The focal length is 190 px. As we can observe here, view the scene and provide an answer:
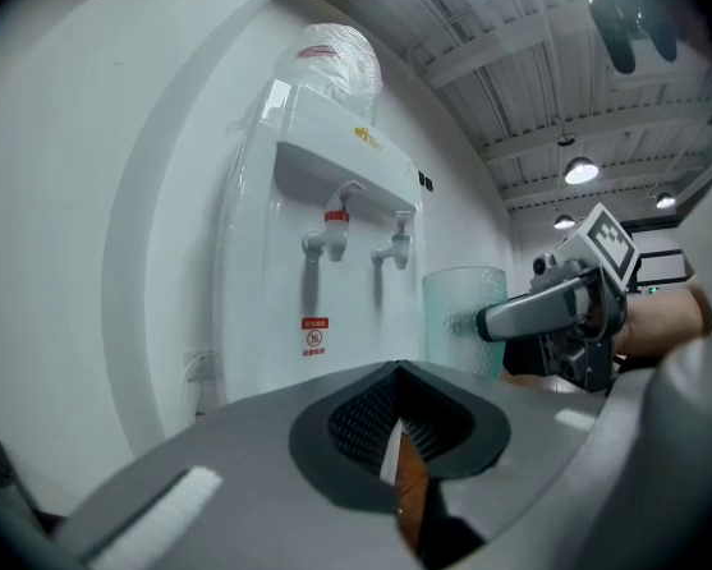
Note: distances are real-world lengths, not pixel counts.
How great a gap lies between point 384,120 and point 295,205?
4.142ft

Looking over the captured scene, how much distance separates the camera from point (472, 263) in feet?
6.271

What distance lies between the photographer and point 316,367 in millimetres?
218

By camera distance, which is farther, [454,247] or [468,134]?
[468,134]

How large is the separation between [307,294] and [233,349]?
0.096 m

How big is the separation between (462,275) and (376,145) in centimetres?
23.2

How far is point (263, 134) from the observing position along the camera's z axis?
0.467ft

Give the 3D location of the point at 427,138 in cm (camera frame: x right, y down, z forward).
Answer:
(63.8, -127.1, 136.2)

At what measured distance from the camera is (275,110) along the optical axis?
0.145 meters

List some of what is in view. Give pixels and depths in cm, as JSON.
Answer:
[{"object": "dispenser", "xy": [322, 179], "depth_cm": 21.4}]

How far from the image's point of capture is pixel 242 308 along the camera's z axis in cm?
14.2

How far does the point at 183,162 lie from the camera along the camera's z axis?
34.9 cm

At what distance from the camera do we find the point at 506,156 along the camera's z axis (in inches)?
98.49

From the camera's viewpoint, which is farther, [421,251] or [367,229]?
[421,251]

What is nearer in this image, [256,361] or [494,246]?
[256,361]

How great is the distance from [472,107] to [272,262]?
11.484 feet

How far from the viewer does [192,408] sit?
0.320 metres

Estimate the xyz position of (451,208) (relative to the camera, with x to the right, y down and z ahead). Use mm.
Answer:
(882, -684, 1577)
